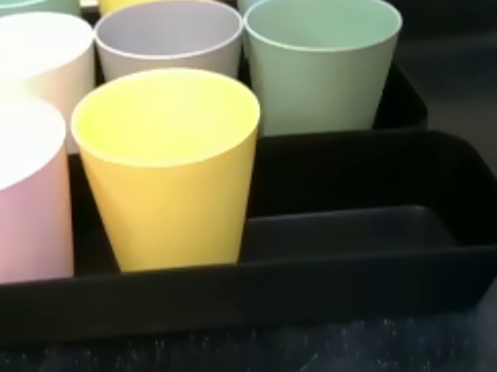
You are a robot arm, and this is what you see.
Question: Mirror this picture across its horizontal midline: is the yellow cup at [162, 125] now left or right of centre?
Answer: left

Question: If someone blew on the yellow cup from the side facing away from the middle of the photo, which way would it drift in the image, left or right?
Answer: right

